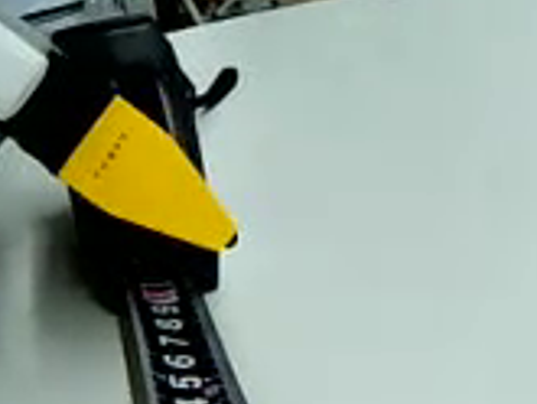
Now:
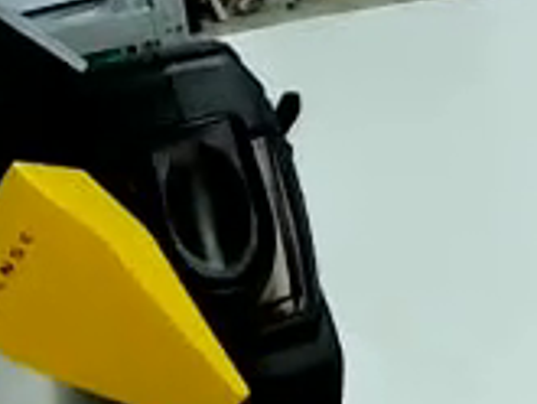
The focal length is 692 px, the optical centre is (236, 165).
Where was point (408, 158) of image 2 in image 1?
[316, 108]
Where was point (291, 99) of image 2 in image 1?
[228, 73]
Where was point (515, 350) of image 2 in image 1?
[365, 219]
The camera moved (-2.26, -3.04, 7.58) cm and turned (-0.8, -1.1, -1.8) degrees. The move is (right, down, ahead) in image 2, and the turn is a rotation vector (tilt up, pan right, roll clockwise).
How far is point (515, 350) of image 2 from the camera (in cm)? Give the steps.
Same point in image 1: (365, 219)
Lens distortion: too large to triangulate
Depth by eye ≈ 16.4 cm
